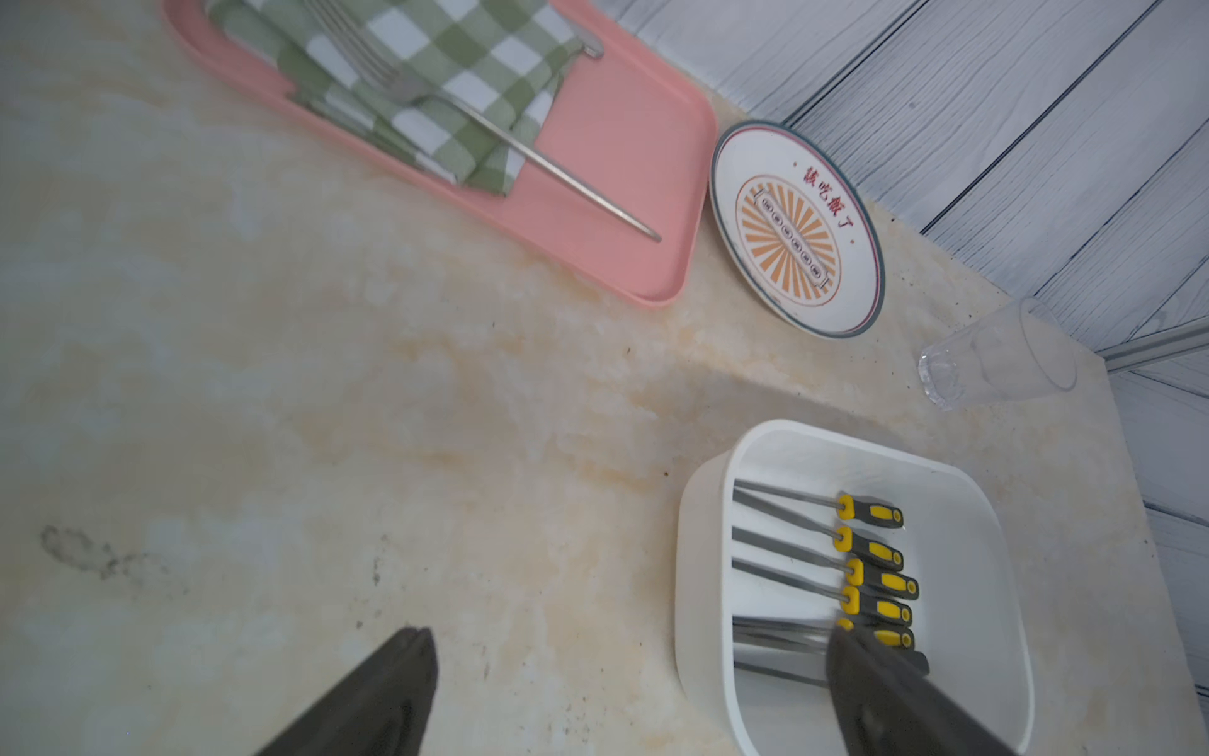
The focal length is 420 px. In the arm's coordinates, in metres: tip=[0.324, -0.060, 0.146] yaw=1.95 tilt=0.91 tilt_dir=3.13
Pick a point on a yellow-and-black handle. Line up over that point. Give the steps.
Yellow-and-black handle: at (854, 544)
Where the gripper would land: (492, 590)
Error right in the picture ≈ 0.246 m
Error up in the picture ≈ 0.023 m
Picture right, in the arm's axes = (cos(yaw), sin(yaw)) = (cos(1.95), sin(1.95)) = (-0.370, 0.929)
Picture up, in the arm's axes = (-sin(yaw), cos(yaw)) = (-0.929, -0.370)
Move = error right × picture right + error up × picture up = 0.246 × (-0.370, 0.929) + 0.023 × (-0.929, -0.370) = (-0.112, 0.220) m
Goal = tip + move = (0.324, -0.060) + (-0.112, 0.220) = (0.212, 0.160) m
Distance to move = √((-0.112)² + 0.220²) = 0.247 m
Lined up already (within 0.02 m)? 0.247 ≥ 0.02, so no
